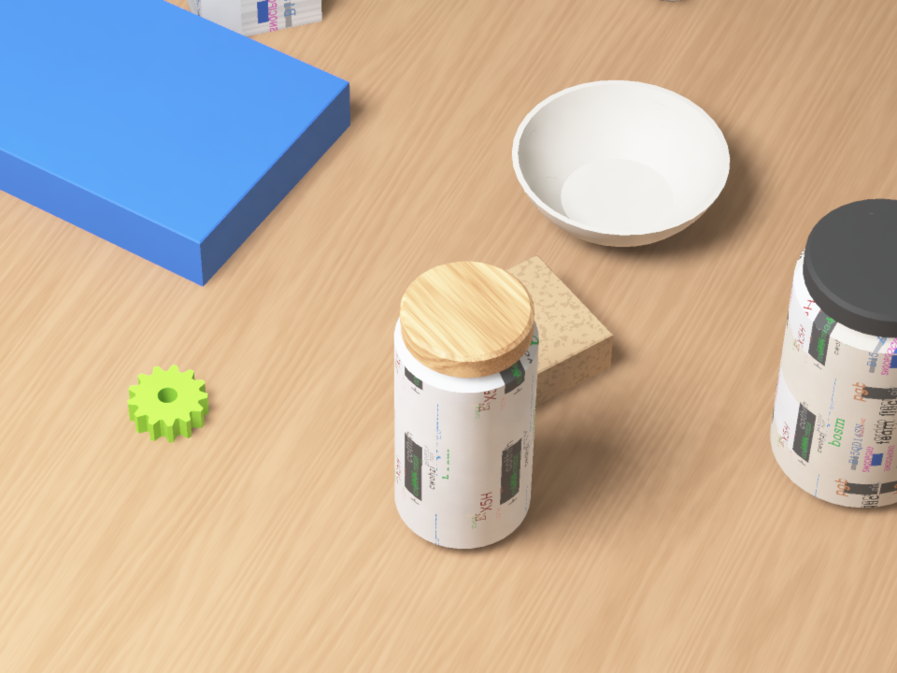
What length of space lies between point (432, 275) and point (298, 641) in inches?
7.23

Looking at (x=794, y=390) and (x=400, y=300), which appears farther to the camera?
(x=400, y=300)

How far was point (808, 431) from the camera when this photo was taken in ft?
4.463

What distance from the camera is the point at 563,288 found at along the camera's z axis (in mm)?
1448

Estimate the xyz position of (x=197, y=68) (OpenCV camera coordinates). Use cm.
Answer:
(-13.4, -14.3, 153.9)

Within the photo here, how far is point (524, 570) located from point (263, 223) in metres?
0.260

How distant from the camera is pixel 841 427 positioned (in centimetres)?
134.4

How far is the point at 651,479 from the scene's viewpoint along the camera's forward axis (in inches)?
55.18

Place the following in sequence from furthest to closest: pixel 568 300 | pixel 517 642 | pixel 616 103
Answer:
pixel 616 103 > pixel 568 300 > pixel 517 642

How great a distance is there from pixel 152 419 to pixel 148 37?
250 mm

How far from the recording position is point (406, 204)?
4.991 feet

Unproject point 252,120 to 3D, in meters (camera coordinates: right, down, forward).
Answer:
(-0.103, -0.113, 1.513)

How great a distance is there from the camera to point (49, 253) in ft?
4.904

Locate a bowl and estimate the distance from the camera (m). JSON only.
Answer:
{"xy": [620, 162], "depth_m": 1.538}

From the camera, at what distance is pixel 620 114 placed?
1538mm

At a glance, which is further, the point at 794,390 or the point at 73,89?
the point at 73,89

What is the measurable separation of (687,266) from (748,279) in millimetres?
32

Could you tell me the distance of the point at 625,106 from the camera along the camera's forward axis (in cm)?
153.6
